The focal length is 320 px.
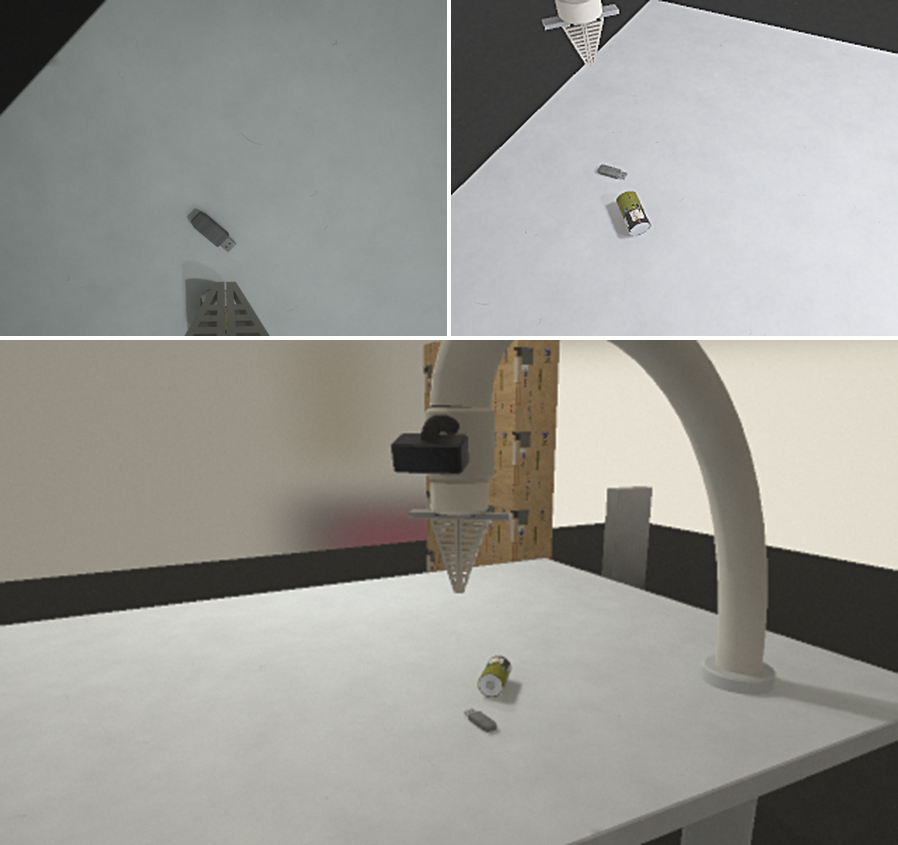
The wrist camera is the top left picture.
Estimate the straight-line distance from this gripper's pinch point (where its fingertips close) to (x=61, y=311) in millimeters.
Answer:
294

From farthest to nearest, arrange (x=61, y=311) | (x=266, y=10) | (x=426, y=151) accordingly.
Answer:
(x=61, y=311) → (x=426, y=151) → (x=266, y=10)

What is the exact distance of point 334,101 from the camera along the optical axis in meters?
0.293

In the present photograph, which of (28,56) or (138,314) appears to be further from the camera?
(28,56)

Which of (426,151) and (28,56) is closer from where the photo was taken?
(426,151)

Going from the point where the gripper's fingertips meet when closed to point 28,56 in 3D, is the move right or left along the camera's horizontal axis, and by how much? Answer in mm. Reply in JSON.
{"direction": "left", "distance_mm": 579}

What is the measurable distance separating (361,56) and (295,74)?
58 mm

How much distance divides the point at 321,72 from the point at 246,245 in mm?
182

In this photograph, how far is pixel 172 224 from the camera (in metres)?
0.326

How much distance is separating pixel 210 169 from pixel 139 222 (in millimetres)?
91

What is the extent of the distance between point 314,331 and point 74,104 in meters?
0.346

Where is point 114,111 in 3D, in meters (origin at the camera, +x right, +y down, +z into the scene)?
(-0.099, -0.051, 0.293)

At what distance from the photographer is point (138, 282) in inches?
13.60

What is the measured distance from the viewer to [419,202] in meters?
0.322

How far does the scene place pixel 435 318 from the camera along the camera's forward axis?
0.363 metres

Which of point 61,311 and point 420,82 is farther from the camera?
point 61,311

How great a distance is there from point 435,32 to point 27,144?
0.376 metres

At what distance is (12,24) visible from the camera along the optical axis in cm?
93.9

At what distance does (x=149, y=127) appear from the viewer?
11.73 inches

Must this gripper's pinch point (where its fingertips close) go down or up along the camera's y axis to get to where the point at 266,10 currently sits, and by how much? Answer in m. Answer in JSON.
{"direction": "up", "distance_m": 0.184}

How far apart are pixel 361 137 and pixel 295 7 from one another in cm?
12.9

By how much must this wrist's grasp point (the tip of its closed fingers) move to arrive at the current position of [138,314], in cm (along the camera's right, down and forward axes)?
(-9.4, 10.8, 21.1)

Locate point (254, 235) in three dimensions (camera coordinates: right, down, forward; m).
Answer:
(0.032, 0.069, 0.331)

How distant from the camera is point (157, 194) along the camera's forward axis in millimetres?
317

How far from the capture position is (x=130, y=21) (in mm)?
272

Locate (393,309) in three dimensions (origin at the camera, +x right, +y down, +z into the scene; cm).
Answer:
(18.7, 15.6, 35.9)

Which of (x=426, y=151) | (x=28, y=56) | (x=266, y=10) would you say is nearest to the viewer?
(x=266, y=10)
